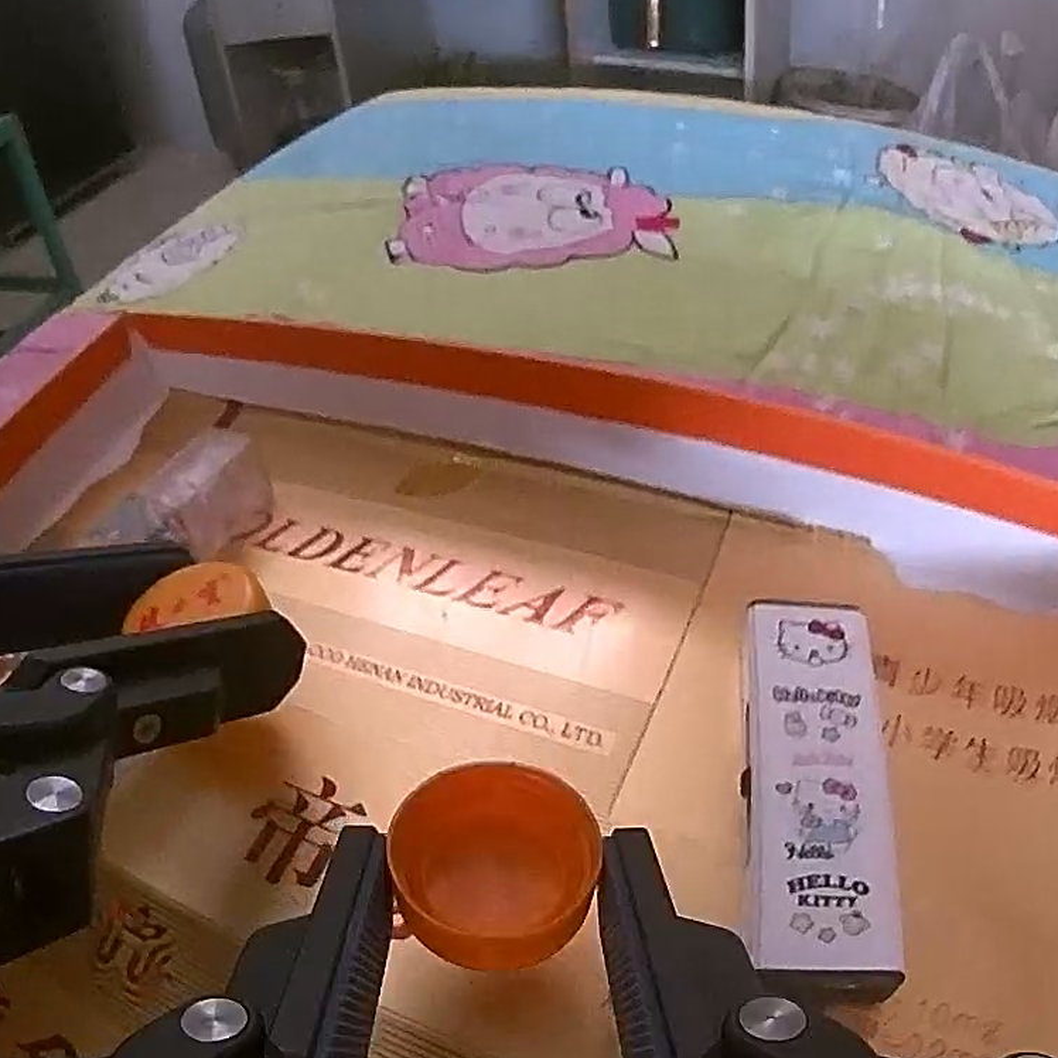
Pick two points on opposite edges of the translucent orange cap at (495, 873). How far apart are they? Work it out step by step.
True size ≈ 2.9 cm
Opposite edges: (495, 761), (495, 972)
Size in the image = 972 − 761 = 211 px
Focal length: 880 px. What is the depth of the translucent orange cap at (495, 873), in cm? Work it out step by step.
Depth = focal length × true size / size in the image = 880 × 2.9 / 211 = 12.1 cm
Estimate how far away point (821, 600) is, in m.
0.180
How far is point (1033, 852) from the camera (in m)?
0.136
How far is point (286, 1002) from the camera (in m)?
0.076
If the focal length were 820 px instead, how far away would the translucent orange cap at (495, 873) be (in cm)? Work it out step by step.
Depth = focal length × true size / size in the image = 820 × 2.9 / 211 = 11.3 cm
